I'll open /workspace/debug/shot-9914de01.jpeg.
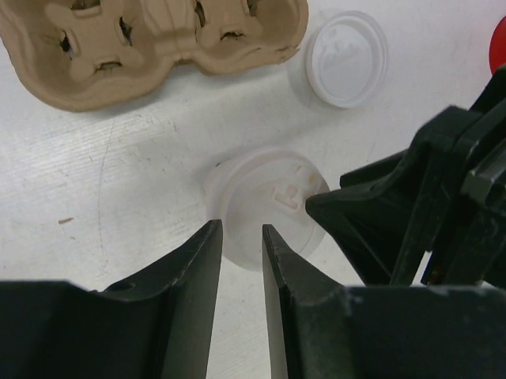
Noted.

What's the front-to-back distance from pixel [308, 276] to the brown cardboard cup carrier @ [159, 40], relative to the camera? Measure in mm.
139mm
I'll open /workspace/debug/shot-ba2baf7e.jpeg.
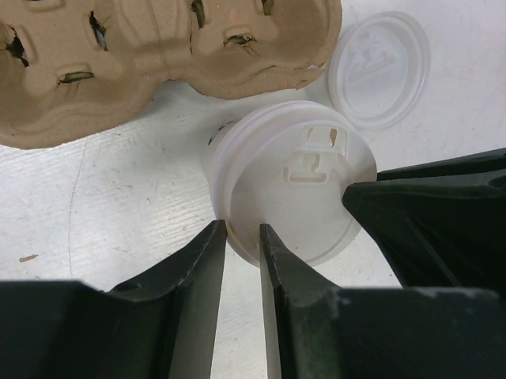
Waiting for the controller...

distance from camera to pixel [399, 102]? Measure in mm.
280mm
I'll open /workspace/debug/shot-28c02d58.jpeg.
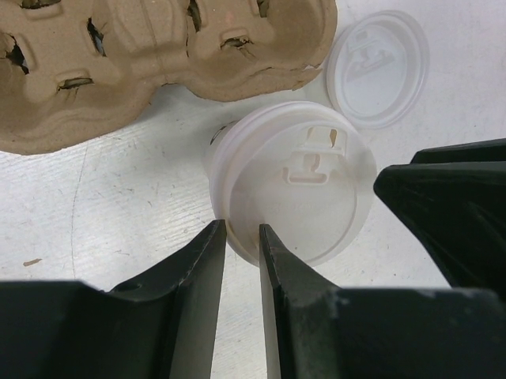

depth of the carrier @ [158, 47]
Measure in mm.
163mm
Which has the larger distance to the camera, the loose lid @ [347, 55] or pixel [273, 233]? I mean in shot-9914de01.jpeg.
the loose lid @ [347, 55]
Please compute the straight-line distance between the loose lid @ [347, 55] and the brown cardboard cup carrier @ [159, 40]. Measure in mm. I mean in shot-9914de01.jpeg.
200mm
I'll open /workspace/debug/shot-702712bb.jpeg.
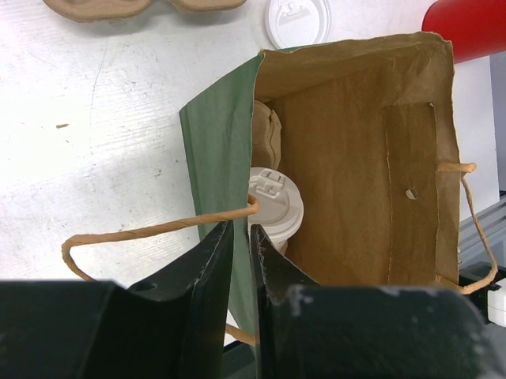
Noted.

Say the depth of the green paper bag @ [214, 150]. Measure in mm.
235mm
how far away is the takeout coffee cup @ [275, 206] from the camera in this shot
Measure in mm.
315mm
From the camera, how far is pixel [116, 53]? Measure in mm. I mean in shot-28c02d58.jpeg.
178mm
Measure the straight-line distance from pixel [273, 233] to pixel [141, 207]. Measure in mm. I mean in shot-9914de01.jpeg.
202mm
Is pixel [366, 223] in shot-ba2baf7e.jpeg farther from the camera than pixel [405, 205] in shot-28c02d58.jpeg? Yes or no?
yes
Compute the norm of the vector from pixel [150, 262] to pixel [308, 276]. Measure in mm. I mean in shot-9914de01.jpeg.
252mm
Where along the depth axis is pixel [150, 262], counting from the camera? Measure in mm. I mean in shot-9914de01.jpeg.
303mm
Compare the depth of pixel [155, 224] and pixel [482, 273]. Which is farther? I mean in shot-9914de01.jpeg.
pixel [155, 224]
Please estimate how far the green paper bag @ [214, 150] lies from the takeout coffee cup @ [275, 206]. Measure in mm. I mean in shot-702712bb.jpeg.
106mm
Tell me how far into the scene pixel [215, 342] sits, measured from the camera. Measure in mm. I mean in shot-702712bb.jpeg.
96mm
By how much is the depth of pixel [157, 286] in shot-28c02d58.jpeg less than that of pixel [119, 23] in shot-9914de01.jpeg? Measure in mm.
172mm
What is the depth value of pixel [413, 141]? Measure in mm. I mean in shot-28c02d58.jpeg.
309mm
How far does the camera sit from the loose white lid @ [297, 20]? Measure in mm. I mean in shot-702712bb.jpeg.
406mm
